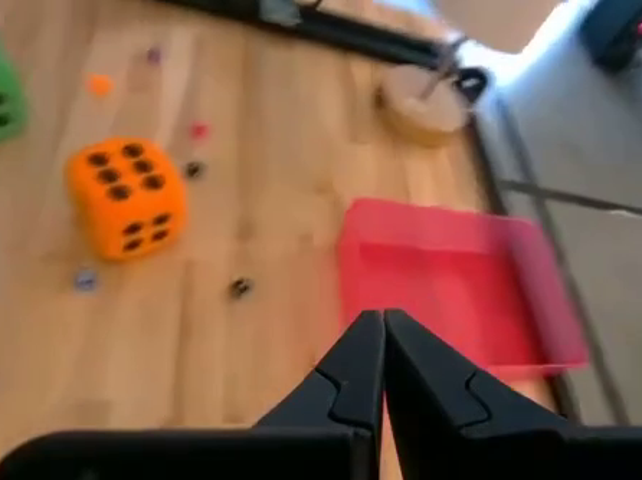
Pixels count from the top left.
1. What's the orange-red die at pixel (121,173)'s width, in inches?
3.4 inches
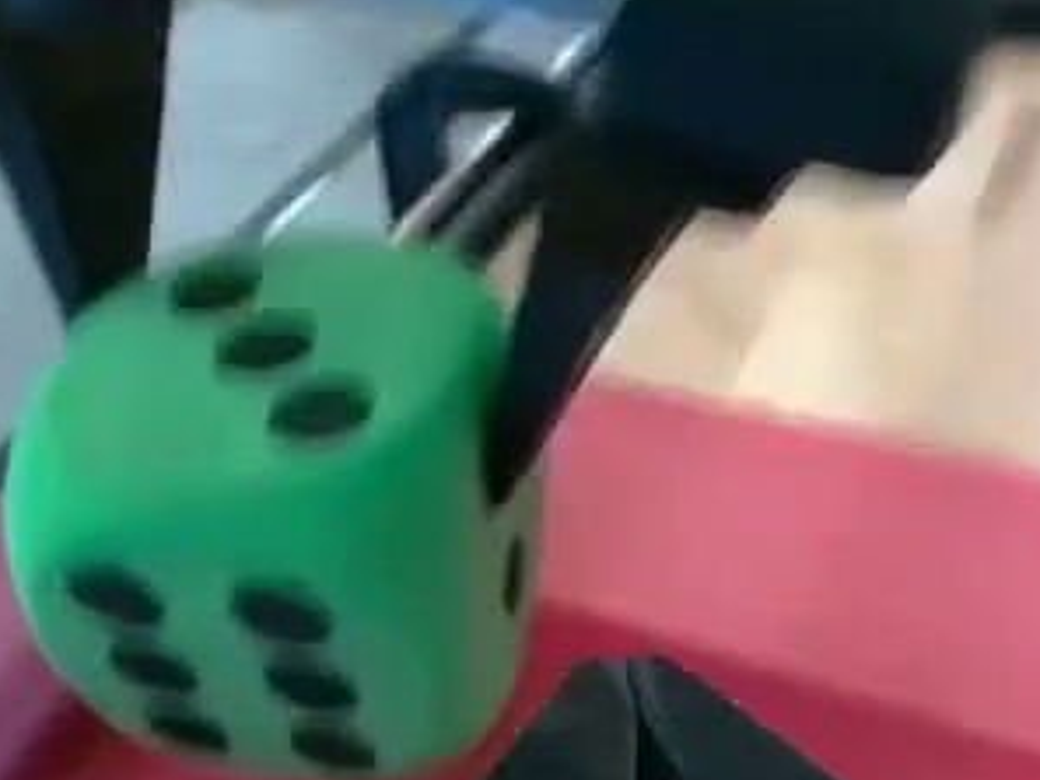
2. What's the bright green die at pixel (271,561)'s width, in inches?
3.5 inches
